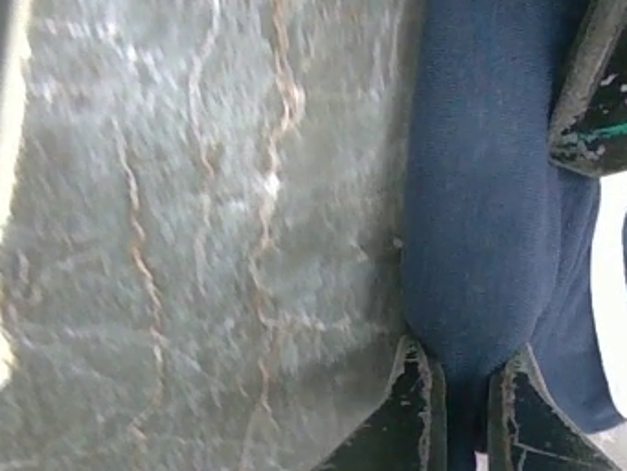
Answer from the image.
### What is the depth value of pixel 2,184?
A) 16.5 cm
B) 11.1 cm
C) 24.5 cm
B) 11.1 cm

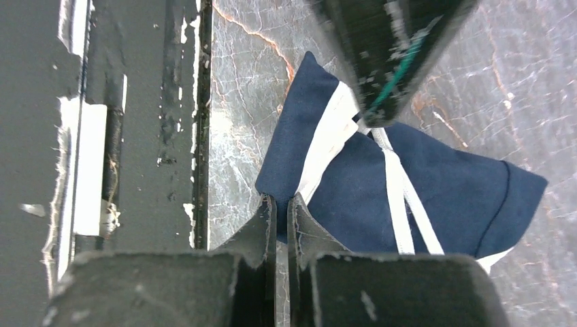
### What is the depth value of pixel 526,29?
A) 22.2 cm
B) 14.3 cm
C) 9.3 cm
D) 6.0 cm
A) 22.2 cm

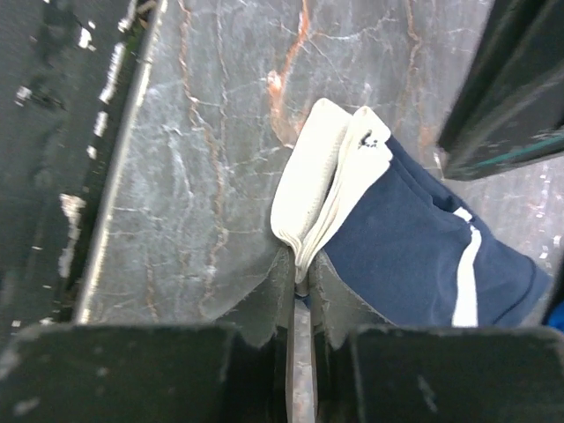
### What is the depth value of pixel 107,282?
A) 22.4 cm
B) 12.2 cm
B) 12.2 cm

